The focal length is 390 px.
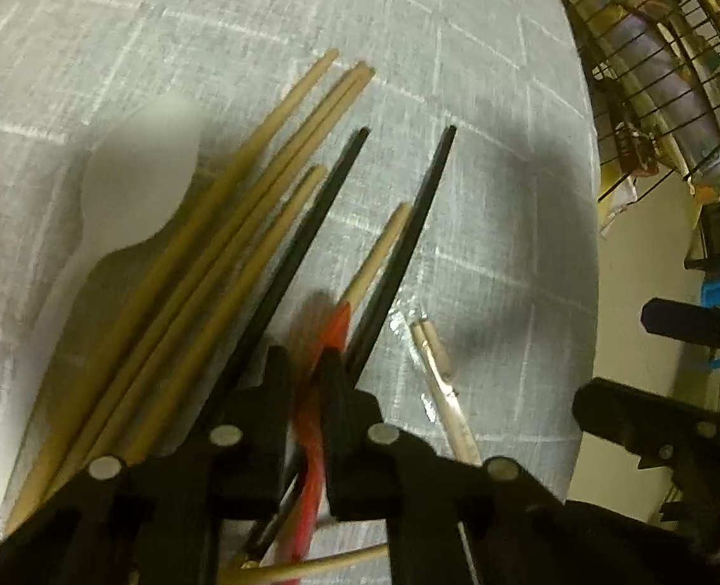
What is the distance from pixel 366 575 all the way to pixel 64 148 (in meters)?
0.21

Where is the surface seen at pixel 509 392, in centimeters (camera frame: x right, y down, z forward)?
(7.4, 4.9, 17.6)

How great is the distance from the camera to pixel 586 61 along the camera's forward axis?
1.316ft

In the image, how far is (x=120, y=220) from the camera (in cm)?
10.4

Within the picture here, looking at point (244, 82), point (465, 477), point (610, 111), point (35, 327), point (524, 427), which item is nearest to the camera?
point (465, 477)

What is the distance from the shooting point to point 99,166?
10.2 cm

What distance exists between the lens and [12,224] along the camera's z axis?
0.09 metres

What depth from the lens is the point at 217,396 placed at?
0.12 m

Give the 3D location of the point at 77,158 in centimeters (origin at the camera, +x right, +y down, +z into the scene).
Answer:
(-9.9, -4.7, 10.6)

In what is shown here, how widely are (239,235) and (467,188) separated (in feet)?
0.36

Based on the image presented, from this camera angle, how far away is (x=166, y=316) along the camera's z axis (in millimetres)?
113

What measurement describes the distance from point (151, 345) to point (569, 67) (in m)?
0.34

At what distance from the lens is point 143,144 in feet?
0.34

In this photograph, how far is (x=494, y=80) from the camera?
198 mm

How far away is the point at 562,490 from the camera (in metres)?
0.19

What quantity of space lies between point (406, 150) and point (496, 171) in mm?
56

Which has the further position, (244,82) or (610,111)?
(610,111)

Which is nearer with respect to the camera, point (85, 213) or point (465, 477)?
point (465, 477)

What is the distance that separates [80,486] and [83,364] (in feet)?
0.20

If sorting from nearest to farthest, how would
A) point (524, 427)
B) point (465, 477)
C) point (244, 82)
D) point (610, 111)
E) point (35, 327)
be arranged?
point (465, 477) < point (35, 327) < point (244, 82) < point (524, 427) < point (610, 111)

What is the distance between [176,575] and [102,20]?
0.19 meters

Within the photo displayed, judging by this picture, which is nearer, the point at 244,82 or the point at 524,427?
the point at 244,82

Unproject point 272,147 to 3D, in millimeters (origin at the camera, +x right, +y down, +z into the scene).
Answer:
(-32, -55, 137)
